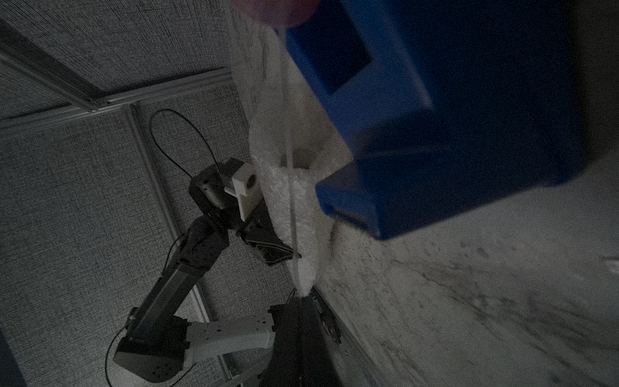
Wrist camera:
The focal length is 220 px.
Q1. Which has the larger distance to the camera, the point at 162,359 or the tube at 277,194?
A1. The point at 162,359

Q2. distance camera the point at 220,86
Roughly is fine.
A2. 82 cm

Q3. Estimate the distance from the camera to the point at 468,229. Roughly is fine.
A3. 11 cm

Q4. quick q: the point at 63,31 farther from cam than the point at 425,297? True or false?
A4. True

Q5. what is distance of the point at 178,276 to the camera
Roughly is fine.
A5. 38 cm

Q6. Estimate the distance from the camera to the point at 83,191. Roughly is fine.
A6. 71 cm

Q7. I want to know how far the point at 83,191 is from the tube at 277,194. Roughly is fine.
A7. 87 cm

